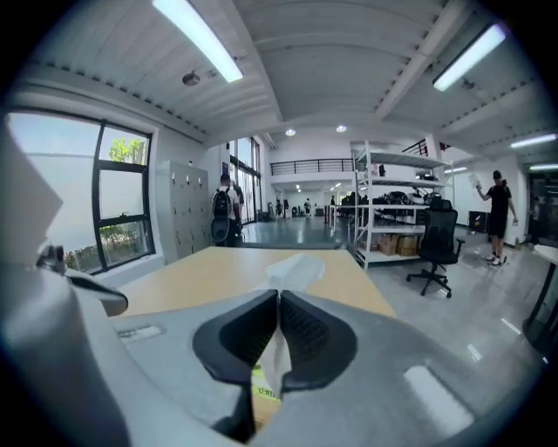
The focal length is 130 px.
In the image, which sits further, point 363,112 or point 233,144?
point 233,144

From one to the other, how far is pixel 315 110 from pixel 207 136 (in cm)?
238.8

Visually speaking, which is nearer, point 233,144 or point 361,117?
point 361,117

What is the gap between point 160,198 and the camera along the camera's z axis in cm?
157.1

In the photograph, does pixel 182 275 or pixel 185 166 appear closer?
pixel 182 275

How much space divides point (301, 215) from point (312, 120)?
3.494m

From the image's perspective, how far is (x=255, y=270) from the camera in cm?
60.0

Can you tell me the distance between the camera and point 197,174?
6.588 feet

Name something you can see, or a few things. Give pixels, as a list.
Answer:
- thin white tissue (295,267)

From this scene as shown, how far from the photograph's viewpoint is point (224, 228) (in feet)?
7.979

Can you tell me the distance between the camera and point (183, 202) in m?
1.762

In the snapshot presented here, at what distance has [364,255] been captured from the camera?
1.932 meters

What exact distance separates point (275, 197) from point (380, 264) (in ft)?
13.907

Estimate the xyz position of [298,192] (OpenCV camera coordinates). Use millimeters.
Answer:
(696, -1261, 5075)

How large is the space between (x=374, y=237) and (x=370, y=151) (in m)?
1.608

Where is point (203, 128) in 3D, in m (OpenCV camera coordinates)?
(-1.672, -2.070, 2.234)

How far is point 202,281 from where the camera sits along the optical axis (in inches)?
18.88

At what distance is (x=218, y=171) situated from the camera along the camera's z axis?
10.395 feet
